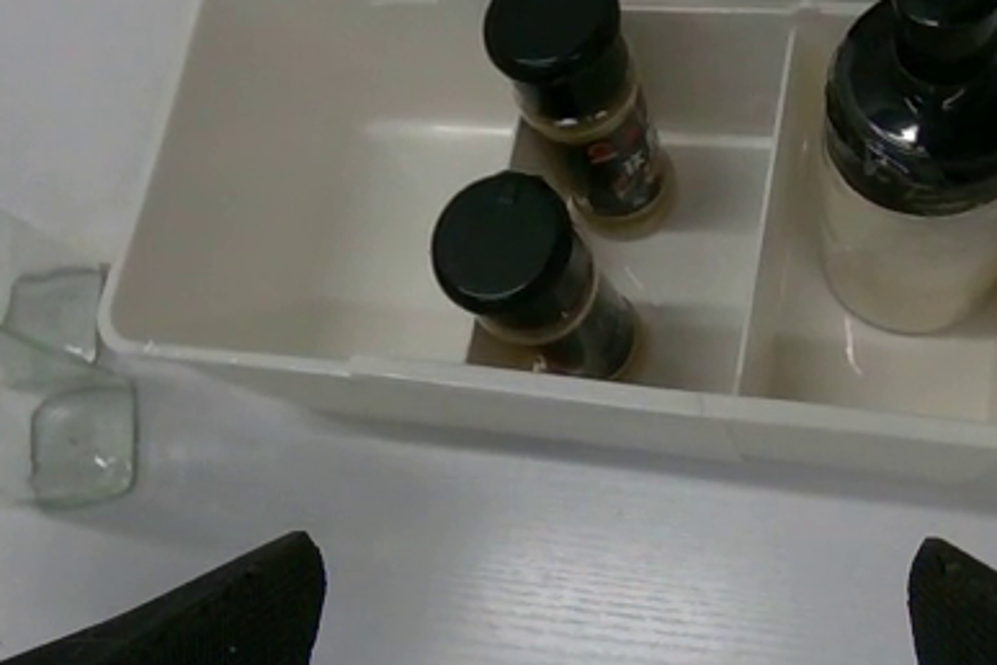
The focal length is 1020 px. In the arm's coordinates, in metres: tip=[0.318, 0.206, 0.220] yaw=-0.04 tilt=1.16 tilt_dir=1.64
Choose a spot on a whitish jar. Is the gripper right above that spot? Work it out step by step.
Whitish jar: at (939, 143)
Where the gripper would land: (784, 650)
Offset right in the picture ≈ 0.056 m
Offset up in the picture ≈ 0.114 m
Picture right, in the arm's axes = (cos(yaw), sin(yaw)) = (cos(-0.04), sin(-0.04)) = (0.999, -0.040)
Picture up, in the arm's axes = (-sin(yaw), cos(yaw)) = (0.040, 0.999)
Move = offset right · picture right + offset up · picture up = 0.056 · (0.999, -0.040) + 0.114 · (0.040, 0.999) = (0.061, 0.112) m
Goal = tip + move = (0.318, 0.206) + (0.061, 0.112) = (0.379, 0.318) m
Length of the move = √(0.061² + 0.112²) = 0.128 m
Lined up (within 0.02 m)? 0.128 ≥ 0.02, so no
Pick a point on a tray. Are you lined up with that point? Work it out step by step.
Tray: at (578, 393)
Where the gripper would land: (784, 650)
Offset right in the picture ≈ -0.043 m
Offset up in the picture ≈ 0.064 m
Picture right, in the arm's axes = (cos(yaw), sin(yaw)) = (cos(-0.04), sin(-0.04)) = (0.999, -0.040)
Picture up, in the arm's axes = (-sin(yaw), cos(yaw)) = (0.040, 0.999)
Move = offset right · picture right + offset up · picture up = -0.043 · (0.999, -0.040) + 0.064 · (0.040, 0.999) = (-0.040, 0.066) m
Goal = tip + move = (0.318, 0.206) + (-0.040, 0.066) = (0.278, 0.272) m
Length of the move = √((-0.040)² + 0.066²) = 0.077 m
Lined up (within 0.02 m)? 0.077 ≥ 0.02, so no
